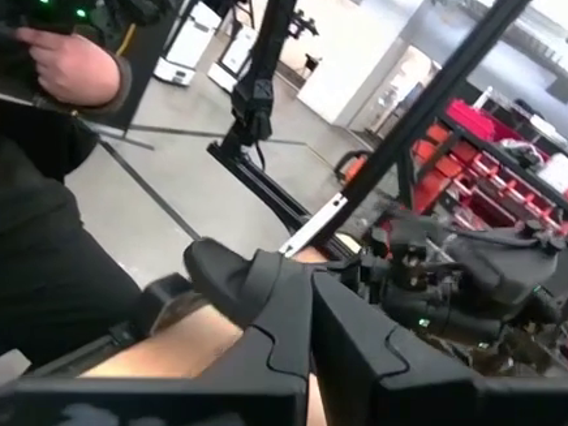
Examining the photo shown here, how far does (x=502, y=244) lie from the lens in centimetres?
36.7

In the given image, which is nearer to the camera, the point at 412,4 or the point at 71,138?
the point at 71,138

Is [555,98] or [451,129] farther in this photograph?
[555,98]

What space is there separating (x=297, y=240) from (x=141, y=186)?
1.67 m

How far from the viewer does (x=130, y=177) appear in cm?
217.0

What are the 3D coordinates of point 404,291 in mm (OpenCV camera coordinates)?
(112, 73, 396)

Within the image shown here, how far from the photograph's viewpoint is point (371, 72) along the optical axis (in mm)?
5057

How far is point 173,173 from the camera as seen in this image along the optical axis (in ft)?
8.08

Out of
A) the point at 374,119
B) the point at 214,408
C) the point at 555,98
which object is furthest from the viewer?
the point at 374,119

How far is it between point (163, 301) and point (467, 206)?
2099mm

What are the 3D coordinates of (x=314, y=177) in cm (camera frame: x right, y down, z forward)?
(27.5, -32.1, 388.7)

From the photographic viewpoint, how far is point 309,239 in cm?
69.1

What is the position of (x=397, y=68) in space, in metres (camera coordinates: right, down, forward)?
(1.342, -1.709, 5.049)

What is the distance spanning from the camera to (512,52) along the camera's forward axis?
437.8 cm

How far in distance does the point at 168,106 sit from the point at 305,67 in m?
2.42

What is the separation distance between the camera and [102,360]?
1.071 feet

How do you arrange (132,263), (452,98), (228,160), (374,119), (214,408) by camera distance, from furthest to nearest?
(374,119)
(132,263)
(228,160)
(452,98)
(214,408)

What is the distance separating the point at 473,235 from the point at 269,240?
216.1 centimetres

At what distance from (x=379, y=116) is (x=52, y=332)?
500.7 cm

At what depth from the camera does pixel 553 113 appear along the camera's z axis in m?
4.21

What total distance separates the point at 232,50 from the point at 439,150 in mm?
2557

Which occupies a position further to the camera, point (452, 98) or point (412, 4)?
point (412, 4)

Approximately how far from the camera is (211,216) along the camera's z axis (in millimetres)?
2332
